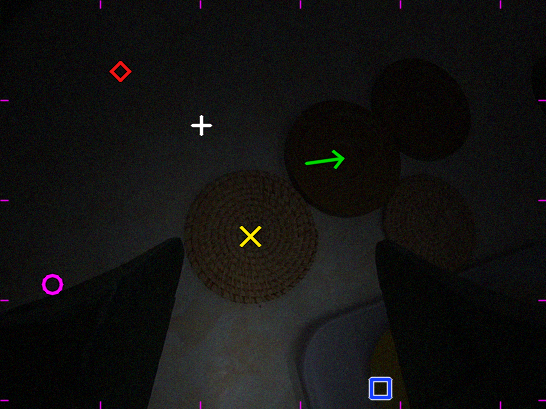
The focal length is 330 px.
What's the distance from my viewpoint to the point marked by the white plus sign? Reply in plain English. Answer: Depth: 282 millimetres.
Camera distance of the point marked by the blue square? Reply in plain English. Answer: It's roughly 248 millimetres from the lens.
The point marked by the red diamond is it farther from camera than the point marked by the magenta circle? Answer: Yes
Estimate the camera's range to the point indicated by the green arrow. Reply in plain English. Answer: 300 millimetres from the camera.
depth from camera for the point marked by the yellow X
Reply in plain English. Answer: 267 millimetres or so.
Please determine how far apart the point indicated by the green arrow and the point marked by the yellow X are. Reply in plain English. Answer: They're about 110 millimetres apart.
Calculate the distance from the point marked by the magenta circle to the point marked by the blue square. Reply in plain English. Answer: My estimate is 248 millimetres.
